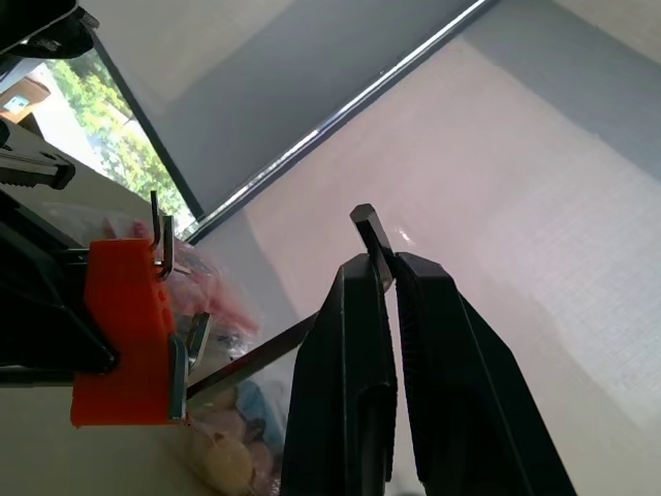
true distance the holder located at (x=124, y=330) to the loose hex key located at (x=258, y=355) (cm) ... 4.3
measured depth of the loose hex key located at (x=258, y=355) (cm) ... 13.9
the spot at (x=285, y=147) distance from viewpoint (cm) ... 90.0
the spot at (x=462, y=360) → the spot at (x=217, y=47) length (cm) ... 99.2
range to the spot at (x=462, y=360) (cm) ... 6.5
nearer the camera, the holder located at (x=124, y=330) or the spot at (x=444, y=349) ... spot at (x=444, y=349)
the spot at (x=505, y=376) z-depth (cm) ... 6.5
